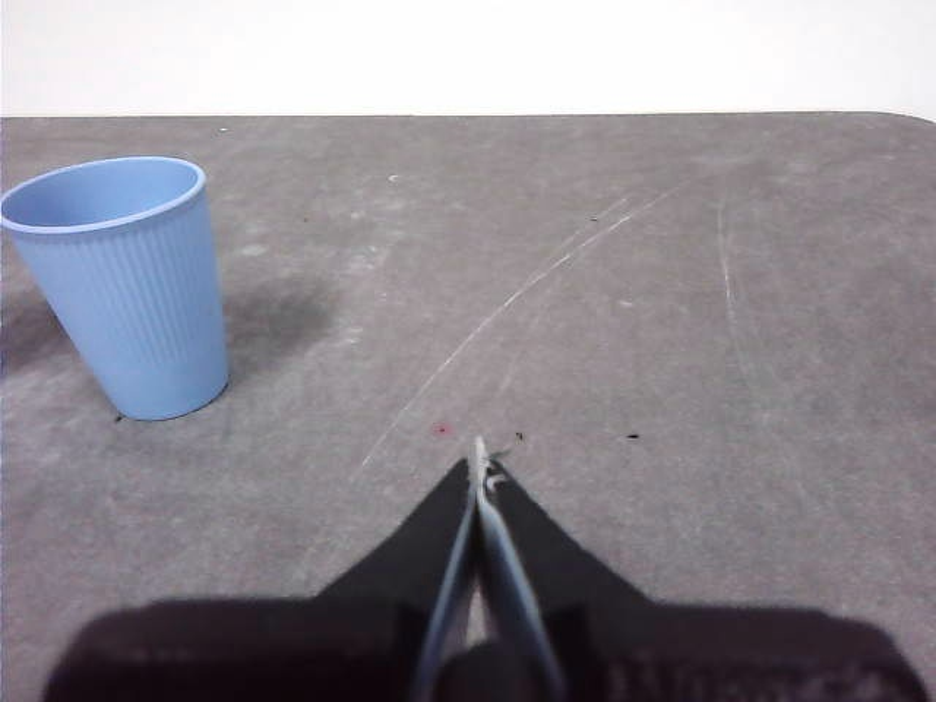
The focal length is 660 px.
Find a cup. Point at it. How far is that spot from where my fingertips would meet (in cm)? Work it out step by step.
Where the fingertips would meet: at (478, 475), depth ≈ 13.4 cm
Cup: at (111, 234), depth ≈ 24.6 cm
Forward = object depth − fingertip depth = 24.6 − 13.4 = 11.2 cm
Right of the fingertips ≈ -13.6 cm
Down from the fingertips ≈ -6.8 cm
Distance = √(forward² + right² + down²) = √(11.2² + (-13.6)² + (-6.8)²) = 18.9 cm
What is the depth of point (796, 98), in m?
0.693
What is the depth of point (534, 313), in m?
0.390
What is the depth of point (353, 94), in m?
0.719
